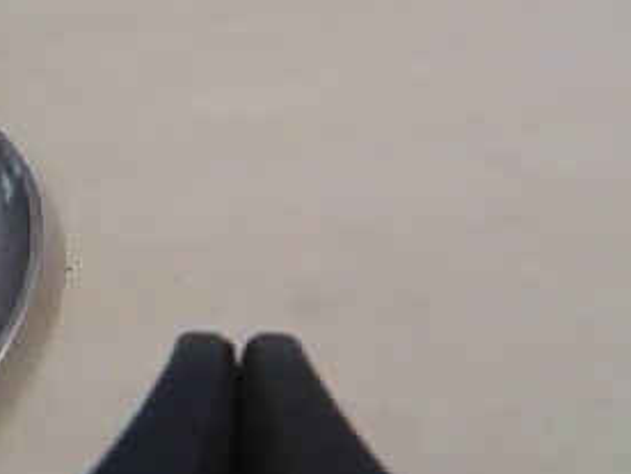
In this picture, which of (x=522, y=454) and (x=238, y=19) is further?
(x=238, y=19)

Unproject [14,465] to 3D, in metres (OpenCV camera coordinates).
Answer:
(-0.083, 0.063, 0.313)

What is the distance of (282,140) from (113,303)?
10.1 centimetres

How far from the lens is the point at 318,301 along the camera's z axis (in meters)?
0.36

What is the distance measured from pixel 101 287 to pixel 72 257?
1.9 centimetres

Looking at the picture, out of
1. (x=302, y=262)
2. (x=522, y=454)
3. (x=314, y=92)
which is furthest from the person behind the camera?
(x=314, y=92)

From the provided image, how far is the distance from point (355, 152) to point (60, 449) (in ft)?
0.52

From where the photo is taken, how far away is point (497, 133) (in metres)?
0.42

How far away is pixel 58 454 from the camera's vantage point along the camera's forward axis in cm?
31.6

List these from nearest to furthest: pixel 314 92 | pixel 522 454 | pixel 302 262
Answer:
pixel 522 454, pixel 302 262, pixel 314 92

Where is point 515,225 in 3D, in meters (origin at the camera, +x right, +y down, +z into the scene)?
(0.066, -0.004, 0.383)

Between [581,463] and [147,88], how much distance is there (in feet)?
0.76

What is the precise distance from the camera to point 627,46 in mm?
466

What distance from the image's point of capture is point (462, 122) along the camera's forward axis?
0.43 meters

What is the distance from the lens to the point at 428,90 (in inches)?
17.49

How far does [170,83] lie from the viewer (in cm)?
45.6

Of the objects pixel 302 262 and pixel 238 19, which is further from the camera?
pixel 238 19

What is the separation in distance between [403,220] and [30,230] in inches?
4.91

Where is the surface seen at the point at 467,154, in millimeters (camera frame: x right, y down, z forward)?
(54, -30, 412)

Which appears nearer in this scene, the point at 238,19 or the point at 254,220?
the point at 254,220

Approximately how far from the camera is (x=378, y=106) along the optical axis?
1.435 ft

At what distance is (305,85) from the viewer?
1.481 feet

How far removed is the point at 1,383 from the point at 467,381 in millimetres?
136
